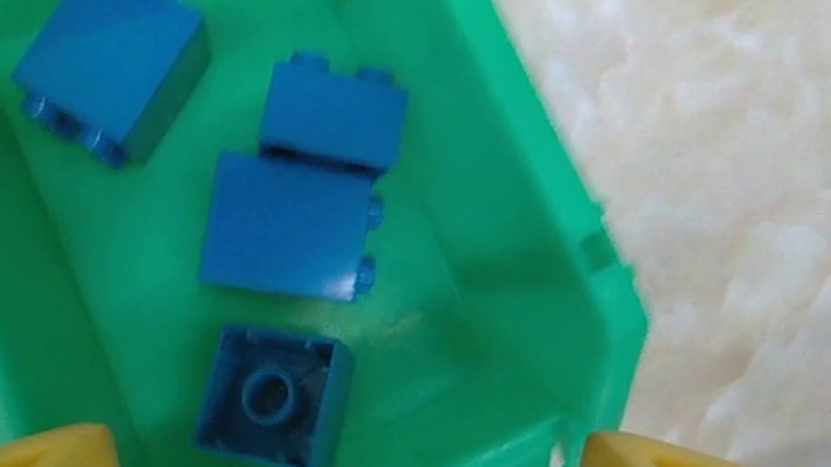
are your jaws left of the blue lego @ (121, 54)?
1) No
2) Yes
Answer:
1
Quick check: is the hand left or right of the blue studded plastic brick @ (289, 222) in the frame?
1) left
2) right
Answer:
2
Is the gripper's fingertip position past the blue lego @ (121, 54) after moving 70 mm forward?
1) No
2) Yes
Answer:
1
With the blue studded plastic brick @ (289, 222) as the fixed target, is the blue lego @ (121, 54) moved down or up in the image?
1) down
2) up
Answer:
1
